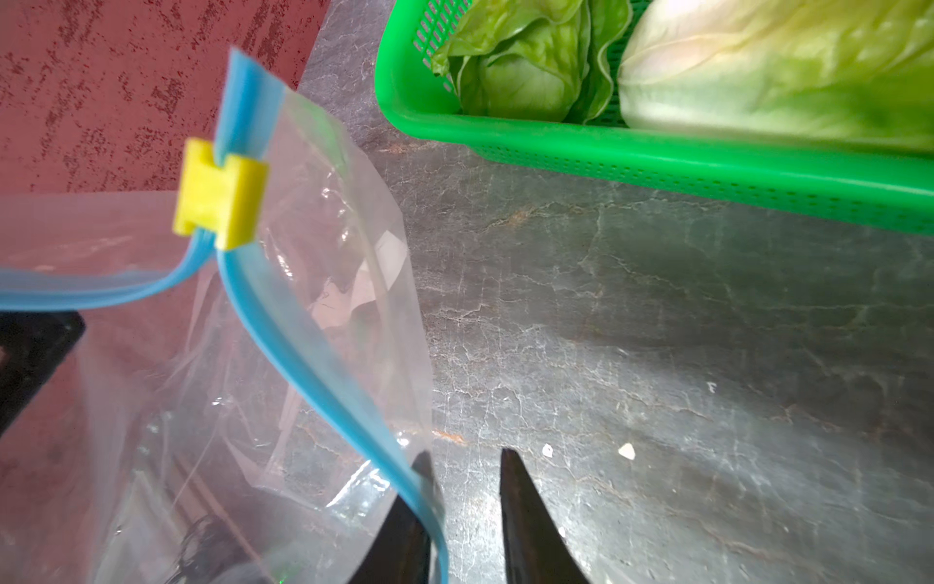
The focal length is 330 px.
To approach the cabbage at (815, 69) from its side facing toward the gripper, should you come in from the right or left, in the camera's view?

left

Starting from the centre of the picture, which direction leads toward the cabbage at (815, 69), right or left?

right

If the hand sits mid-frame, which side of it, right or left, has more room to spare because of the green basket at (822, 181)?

left

